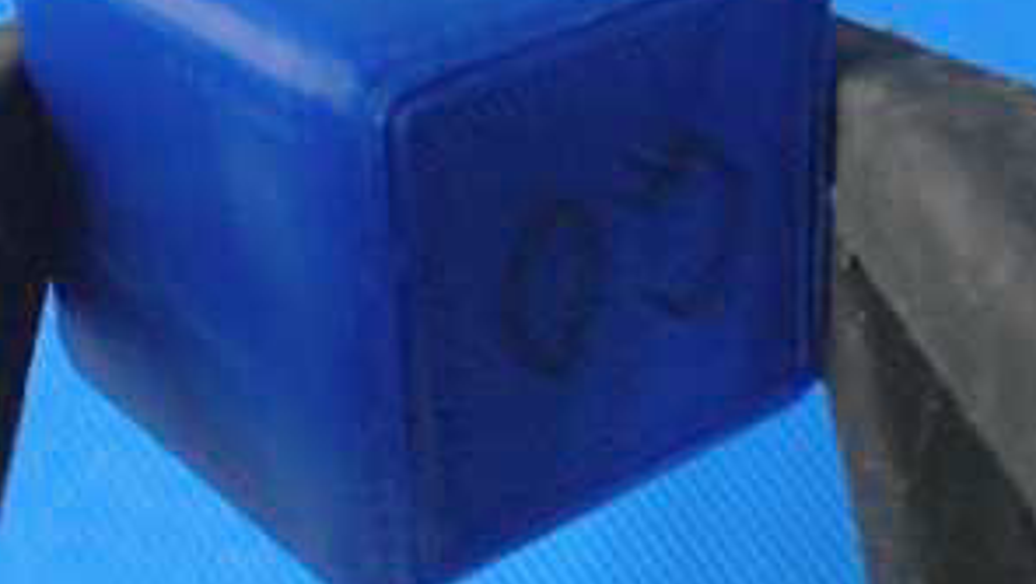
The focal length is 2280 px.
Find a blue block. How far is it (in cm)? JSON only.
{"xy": [432, 71], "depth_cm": 12.1}
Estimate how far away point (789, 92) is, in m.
0.132
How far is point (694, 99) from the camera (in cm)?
13.3
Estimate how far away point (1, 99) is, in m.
0.137
